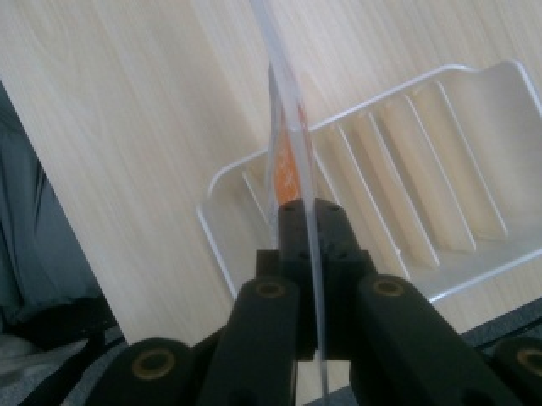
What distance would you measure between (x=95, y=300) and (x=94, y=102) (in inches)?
10.57

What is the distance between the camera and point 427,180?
1.000 ft

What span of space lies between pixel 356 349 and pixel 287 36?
0.306m

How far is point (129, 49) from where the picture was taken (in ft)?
1.094

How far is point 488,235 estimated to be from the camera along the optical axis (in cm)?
28.0

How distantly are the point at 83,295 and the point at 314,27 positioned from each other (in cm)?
37.9

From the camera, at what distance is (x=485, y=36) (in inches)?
12.43

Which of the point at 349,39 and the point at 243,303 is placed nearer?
the point at 243,303

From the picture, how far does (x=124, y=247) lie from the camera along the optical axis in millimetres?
338

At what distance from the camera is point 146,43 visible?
0.332m

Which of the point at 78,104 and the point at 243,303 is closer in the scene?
the point at 243,303

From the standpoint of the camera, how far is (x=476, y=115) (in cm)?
28.3

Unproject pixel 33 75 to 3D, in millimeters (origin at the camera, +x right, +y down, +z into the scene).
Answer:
(-220, -118, 340)

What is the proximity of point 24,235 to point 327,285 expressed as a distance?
43.6 cm

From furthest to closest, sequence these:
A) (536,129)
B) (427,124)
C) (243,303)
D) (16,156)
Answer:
1. (16,156)
2. (427,124)
3. (536,129)
4. (243,303)

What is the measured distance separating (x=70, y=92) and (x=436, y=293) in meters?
0.349

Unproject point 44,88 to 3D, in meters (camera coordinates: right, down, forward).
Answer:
(-0.209, -0.106, 0.340)

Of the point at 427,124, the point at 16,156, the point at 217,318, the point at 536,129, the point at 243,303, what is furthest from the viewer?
the point at 16,156

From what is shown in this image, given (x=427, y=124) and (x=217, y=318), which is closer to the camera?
(x=427, y=124)

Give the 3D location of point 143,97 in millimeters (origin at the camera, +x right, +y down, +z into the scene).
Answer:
(-115, -96, 333)

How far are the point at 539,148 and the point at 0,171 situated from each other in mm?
501

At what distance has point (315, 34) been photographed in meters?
0.323

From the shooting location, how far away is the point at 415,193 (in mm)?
313
